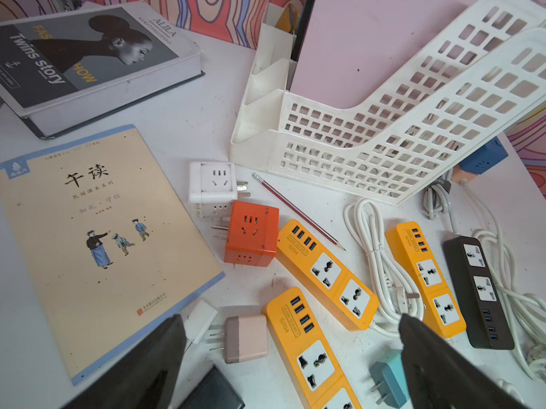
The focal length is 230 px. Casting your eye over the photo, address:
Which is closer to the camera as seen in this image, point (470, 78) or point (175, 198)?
point (470, 78)

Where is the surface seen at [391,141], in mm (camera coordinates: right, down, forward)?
(163, -81, 300)

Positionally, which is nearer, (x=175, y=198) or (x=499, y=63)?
(x=499, y=63)

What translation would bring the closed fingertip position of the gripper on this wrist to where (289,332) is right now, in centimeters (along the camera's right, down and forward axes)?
(1.3, 8.7, 16.4)

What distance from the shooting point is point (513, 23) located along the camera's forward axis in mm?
229

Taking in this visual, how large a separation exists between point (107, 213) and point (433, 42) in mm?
442

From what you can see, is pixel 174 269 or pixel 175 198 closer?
pixel 174 269

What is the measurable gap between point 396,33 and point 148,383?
0.370 meters

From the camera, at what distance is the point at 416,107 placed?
248 mm

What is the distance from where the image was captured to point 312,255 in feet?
1.004

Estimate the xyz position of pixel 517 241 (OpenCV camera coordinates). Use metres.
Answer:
(0.516, 0.074, 0.444)

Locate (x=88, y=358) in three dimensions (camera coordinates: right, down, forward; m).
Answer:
(-0.180, 0.142, 0.240)

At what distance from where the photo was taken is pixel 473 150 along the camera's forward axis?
28.1 cm

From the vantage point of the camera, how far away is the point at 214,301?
284 mm

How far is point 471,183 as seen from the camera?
1.632 feet

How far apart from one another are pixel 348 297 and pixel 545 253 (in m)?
0.512

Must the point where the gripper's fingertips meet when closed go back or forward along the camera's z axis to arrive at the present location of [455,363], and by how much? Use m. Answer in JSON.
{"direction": "back", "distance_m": 0.033}

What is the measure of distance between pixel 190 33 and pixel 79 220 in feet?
1.406

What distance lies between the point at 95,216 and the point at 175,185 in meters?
0.097

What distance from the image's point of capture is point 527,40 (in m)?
0.182

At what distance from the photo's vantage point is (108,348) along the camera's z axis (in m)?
0.246

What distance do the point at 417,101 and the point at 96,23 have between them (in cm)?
52.5

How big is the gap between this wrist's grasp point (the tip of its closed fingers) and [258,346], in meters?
0.185

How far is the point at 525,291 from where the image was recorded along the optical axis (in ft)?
1.279

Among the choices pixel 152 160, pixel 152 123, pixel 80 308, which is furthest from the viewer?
pixel 152 123

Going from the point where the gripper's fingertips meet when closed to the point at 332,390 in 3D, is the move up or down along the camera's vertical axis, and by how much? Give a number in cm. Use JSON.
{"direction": "down", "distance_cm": 13.7}

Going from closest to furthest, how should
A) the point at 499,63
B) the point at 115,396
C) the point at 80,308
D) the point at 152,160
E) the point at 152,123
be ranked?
the point at 115,396, the point at 499,63, the point at 80,308, the point at 152,160, the point at 152,123
